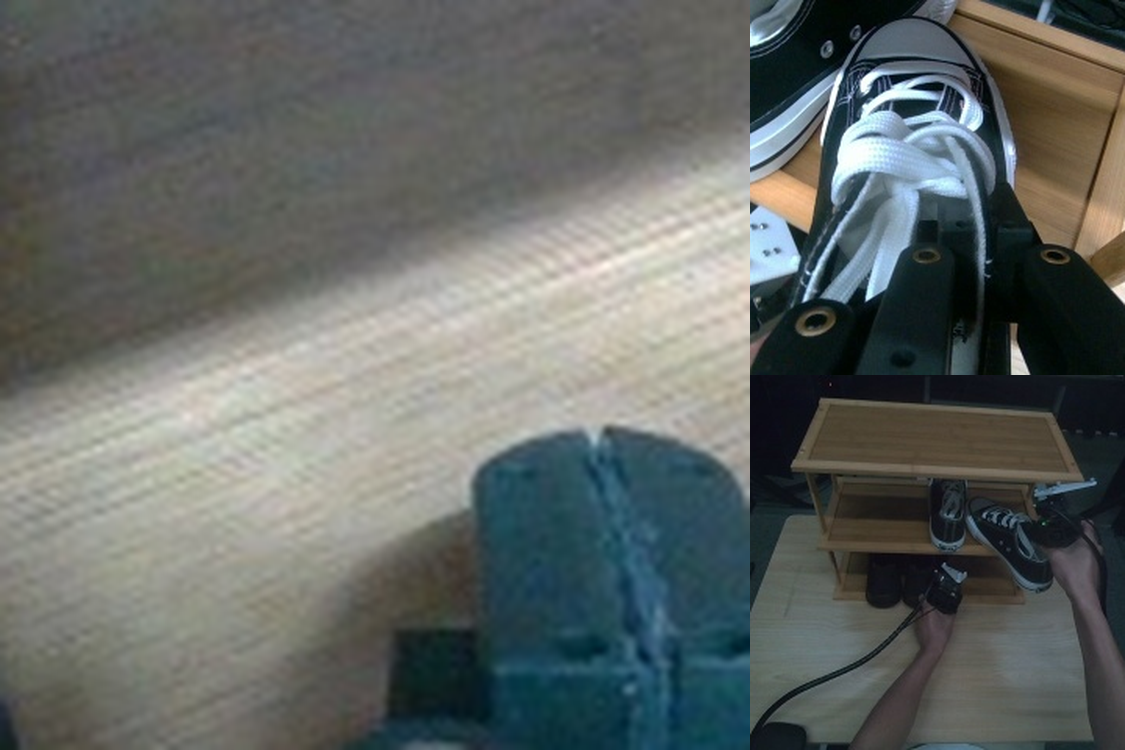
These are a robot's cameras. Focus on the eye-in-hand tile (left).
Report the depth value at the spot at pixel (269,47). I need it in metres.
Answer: The spot at pixel (269,47) is at a depth of 0.157 m.
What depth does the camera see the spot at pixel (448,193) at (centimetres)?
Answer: The distance from the camera to the spot at pixel (448,193) is 14.2 cm.
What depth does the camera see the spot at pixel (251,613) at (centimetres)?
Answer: The distance between the lens and the spot at pixel (251,613) is 11.4 cm.
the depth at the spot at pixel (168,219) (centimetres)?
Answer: Looking through the camera, the spot at pixel (168,219) is about 14.2 cm away.
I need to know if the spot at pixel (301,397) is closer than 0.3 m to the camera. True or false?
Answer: true
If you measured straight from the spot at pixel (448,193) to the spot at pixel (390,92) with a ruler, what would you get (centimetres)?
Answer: A string stretched from the spot at pixel (448,193) to the spot at pixel (390,92) would measure 1.6 cm.
